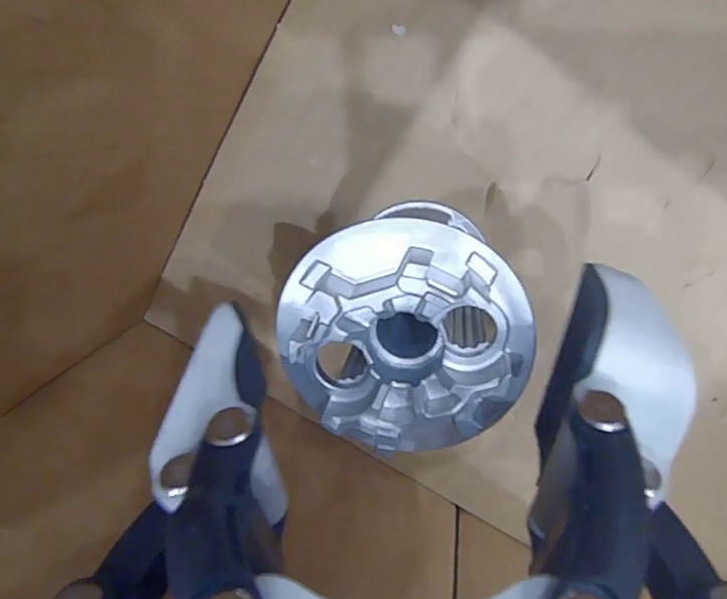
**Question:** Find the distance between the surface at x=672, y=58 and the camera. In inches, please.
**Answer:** 4.6 inches.

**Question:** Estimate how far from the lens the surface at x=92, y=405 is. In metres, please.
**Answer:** 0.151 metres.

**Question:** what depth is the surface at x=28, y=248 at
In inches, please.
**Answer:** 4.1 inches.

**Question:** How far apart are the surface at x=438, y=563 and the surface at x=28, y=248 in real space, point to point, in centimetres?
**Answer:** 15.2 centimetres.

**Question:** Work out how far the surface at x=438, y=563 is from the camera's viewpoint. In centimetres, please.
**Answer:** 16.9 centimetres.

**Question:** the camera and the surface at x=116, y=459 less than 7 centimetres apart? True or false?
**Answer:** False.

